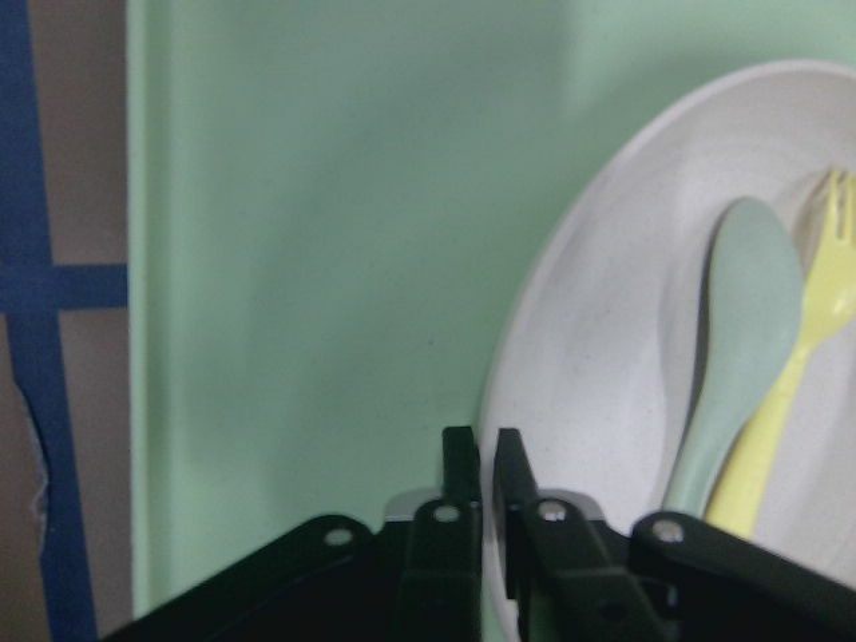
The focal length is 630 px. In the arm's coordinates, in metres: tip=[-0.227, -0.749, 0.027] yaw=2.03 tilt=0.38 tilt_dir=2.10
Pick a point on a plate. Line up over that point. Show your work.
Plate: at (595, 357)
Spot straight below the gripper: (483, 471)
Gap right in the image ≈ 0.044 m
Gap up in the image ≈ 0.022 m
Image right, in the arm's axes = (cos(yaw), sin(yaw)) = (cos(2.03), sin(2.03)) = (-0.443, 0.896)
Image up, in the arm's axes = (-sin(yaw), cos(yaw)) = (-0.896, -0.443)
Move = gap right * image right + gap up * image up = 0.044 * (-0.443, 0.896) + 0.022 * (-0.896, -0.443) = (-0.039, 0.030) m
Target = tip + move = (-0.227, -0.749) + (-0.039, 0.030) = (-0.266, -0.719) m
Distance to move = sqrt((-0.039)^2 + 0.030^2) = 0.049 m
Lined up to begin with (within 0.02 m)? 0.049 >= 0.02, so no
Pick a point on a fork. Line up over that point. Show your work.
Fork: at (831, 284)
Spot straight below the gripper: (483, 471)
Gap right in the image ≈ 0.125 m
Gap up in the image ≈ 0.039 m
Image right, in the arm's axes = (cos(yaw), sin(yaw)) = (cos(2.03), sin(2.03)) = (-0.443, 0.896)
Image up, in the arm's axes = (-sin(yaw), cos(yaw)) = (-0.896, -0.443)
Move = gap right * image right + gap up * image up = 0.125 * (-0.443, 0.896) + 0.039 * (-0.896, -0.443) = (-0.090, 0.095) m
Target = tip + move = (-0.227, -0.749) + (-0.090, 0.095) = (-0.317, -0.654) m
Distance to move = sqrt((-0.090)^2 + 0.095^2) = 0.131 m
Lined up to begin with (within 0.02 m)? 0.131 >= 0.02, so no
